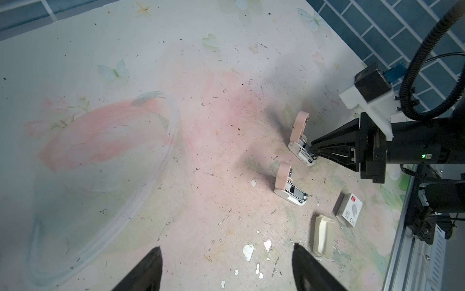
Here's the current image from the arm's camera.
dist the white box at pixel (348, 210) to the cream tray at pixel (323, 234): 3.1 inches.
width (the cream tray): 1.5 inches.
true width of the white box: 1.6 inches.
